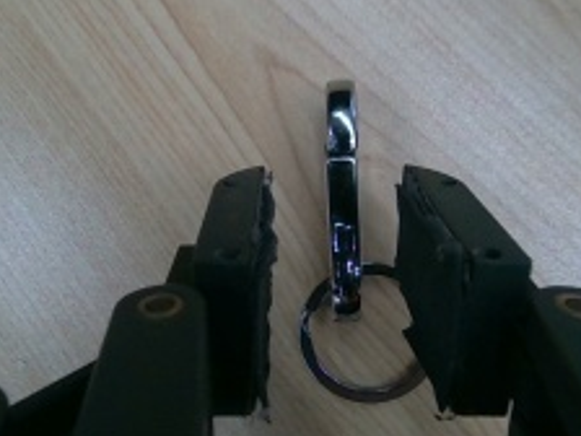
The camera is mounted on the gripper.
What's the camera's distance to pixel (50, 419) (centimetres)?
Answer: Roughly 6.6 centimetres.
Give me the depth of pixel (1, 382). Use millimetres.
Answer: Roughly 129 millimetres from the viewpoint.
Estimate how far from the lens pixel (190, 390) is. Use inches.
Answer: That's 2.3 inches.
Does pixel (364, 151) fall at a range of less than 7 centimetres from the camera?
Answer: no
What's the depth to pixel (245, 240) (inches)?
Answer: Pixel (245, 240) sits about 3.1 inches away.
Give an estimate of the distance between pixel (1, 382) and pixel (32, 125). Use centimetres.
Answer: About 5.9 centimetres apart.
